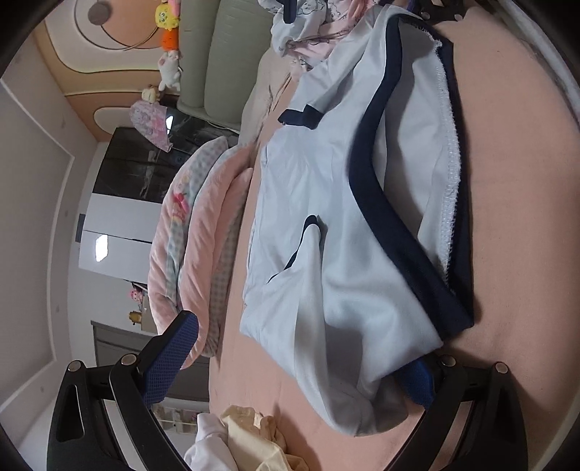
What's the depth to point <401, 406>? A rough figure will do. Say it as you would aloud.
eight centimetres
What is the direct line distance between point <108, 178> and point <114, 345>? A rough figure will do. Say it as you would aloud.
two hundred centimetres
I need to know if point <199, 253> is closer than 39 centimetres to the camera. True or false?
false
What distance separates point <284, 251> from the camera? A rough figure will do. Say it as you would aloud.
twenty-nine centimetres
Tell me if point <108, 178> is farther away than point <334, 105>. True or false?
true
